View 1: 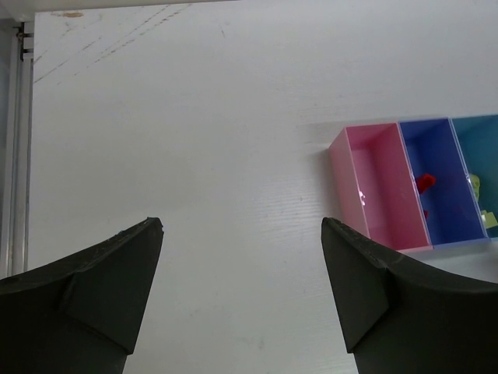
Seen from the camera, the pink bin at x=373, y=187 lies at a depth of 17.4 in.
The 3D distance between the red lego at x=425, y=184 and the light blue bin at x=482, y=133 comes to 4.5 in.
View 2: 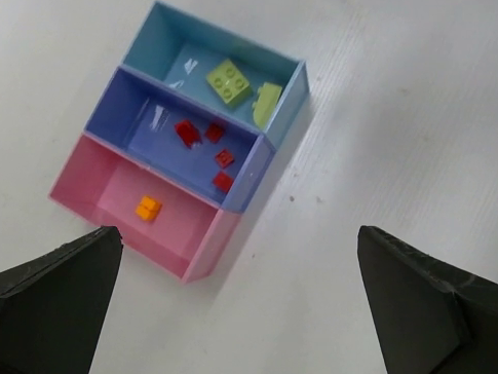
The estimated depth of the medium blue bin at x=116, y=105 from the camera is 16.3 in.
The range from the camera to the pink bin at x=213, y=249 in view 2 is 14.9 in.
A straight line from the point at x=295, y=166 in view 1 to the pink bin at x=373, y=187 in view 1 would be 4.7 in long.
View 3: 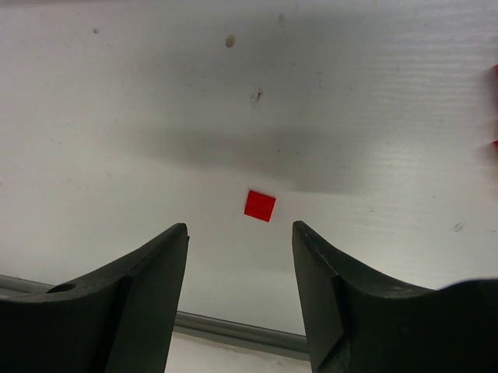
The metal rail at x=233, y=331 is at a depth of 10.1 in.
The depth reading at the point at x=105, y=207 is 8.5 in.
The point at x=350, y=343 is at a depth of 2.5 in.
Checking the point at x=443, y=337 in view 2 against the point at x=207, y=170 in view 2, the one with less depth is the point at x=443, y=337 in view 2.
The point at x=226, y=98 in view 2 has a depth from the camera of 16.4 in.
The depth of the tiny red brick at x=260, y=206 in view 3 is 7.0 in.
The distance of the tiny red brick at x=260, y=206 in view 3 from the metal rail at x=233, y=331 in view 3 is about 5.3 in.
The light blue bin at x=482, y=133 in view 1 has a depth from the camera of 17.1 in.
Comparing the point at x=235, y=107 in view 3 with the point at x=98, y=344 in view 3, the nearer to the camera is the point at x=98, y=344 in view 3.
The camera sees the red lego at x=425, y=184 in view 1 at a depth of 16.8 in.
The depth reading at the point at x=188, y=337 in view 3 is 10.9 in.
